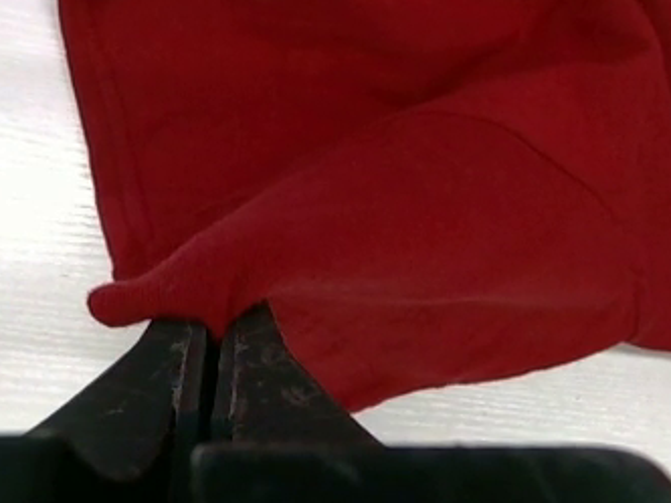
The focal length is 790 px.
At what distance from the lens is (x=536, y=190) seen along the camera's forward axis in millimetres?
297

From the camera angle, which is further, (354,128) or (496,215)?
(354,128)

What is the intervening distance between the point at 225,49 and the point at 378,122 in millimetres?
66

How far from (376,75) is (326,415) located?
0.242 metres

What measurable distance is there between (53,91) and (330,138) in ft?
0.356

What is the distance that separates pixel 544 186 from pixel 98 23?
180mm

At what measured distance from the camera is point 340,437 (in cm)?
7.9

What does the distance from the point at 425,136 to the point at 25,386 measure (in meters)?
0.174

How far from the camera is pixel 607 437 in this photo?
33.2 cm

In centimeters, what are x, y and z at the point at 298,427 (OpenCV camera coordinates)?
(-0.4, 1.8, 8.2)

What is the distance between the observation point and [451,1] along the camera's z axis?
315 mm

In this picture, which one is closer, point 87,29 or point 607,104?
point 87,29

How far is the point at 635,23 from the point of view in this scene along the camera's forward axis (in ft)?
1.054

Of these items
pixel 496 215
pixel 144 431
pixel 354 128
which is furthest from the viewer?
pixel 354 128

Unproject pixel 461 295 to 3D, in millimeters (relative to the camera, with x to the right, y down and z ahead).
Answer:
(43, 15, 279)

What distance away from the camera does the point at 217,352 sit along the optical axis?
10.8 centimetres

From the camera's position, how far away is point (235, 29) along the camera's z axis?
0.303 metres

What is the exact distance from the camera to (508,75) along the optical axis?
0.316m

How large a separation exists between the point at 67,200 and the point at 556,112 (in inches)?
7.46

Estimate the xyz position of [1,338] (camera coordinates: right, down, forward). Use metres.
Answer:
(-0.125, 0.033, 0.286)

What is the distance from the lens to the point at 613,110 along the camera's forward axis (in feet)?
1.037

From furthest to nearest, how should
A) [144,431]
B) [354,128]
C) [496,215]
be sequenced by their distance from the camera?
1. [354,128]
2. [496,215]
3. [144,431]
